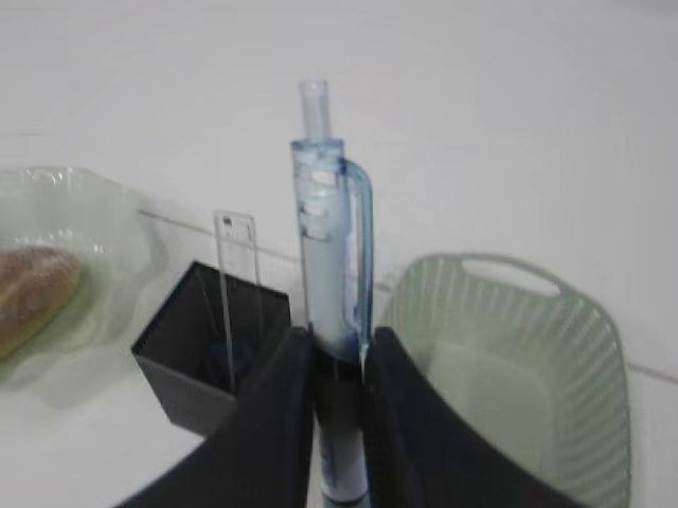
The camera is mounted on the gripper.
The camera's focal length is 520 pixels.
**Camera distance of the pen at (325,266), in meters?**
0.107

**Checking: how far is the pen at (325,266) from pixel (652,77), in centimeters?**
61.4

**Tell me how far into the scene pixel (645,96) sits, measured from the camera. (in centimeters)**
58.7

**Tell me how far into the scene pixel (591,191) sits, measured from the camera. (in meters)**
0.540

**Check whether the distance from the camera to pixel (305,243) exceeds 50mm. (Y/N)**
Y

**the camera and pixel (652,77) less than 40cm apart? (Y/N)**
N

